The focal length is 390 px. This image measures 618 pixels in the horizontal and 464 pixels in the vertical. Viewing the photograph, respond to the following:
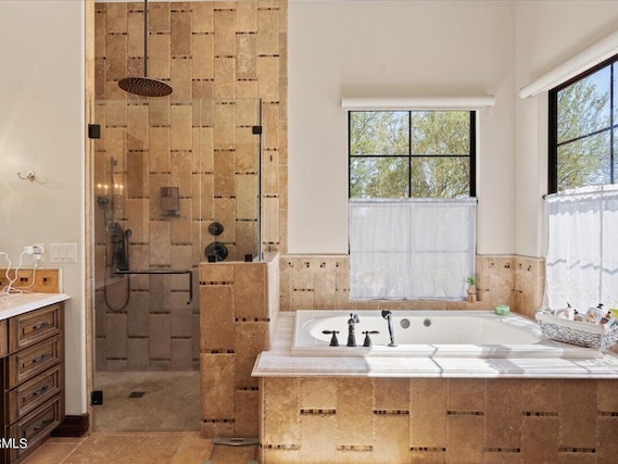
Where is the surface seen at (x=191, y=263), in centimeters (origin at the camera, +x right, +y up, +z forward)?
(-80, -21, 262)

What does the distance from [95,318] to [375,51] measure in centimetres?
289

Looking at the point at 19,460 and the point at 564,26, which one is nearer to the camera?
the point at 19,460

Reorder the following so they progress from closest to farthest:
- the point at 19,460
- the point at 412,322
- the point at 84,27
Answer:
the point at 19,460
the point at 84,27
the point at 412,322

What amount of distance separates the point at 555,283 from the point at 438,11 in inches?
90.3

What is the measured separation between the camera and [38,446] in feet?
7.07

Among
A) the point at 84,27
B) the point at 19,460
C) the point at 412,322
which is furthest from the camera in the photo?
the point at 412,322

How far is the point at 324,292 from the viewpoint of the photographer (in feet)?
10.6

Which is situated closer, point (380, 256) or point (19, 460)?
point (19, 460)

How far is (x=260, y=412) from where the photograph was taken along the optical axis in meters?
2.00

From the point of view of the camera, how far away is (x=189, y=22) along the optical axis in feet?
10.4

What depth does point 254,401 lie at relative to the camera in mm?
2288

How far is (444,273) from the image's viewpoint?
3.26m

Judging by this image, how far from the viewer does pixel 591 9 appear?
2.42m

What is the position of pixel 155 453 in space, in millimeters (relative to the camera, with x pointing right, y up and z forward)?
(-861, -1244, 2157)

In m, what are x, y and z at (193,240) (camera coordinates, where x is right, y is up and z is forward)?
(-0.78, -0.06, 2.60)

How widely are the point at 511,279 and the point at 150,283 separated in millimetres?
2814

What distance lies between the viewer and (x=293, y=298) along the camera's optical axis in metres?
3.21

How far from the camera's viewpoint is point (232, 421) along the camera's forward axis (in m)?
2.29

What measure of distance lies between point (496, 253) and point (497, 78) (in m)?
1.43

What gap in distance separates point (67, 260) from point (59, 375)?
0.69m

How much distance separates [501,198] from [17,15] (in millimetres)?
3651
